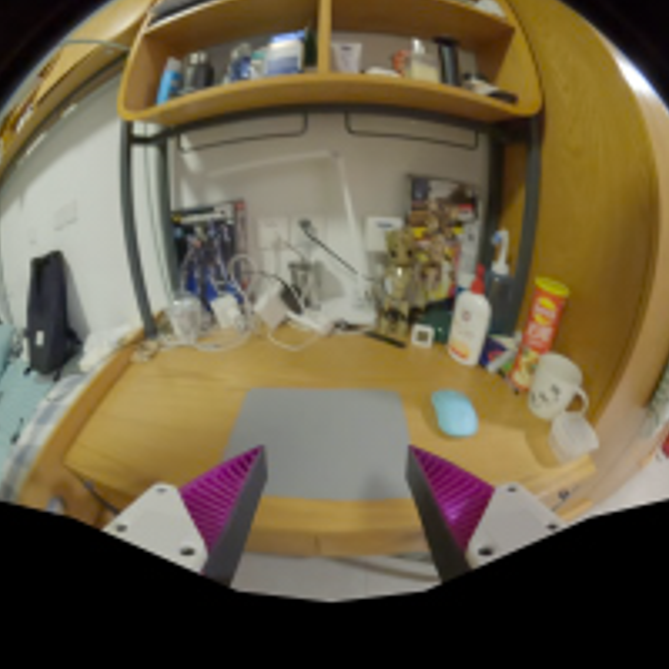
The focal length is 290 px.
### At which pixel can you see the grey rectangular mat, and how far away, in millimetres? (Use None if it's out of view.)
column 332, row 439, 402 millimeters

### Point to a light wooden desk, then give the depth in millimetres. (Use None if it's out of view.)
column 175, row 416, 430 millimeters

### For my depth test, please say which of the point at column 316, row 580 and the small pale blue mouse is the farther object. (Use None if it's out of view.)
the point at column 316, row 580

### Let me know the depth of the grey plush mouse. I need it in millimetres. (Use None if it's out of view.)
None

### Tell me whether the point at column 399, row 443 is closer to the camera than the point at column 128, row 520. Return a boolean.
false

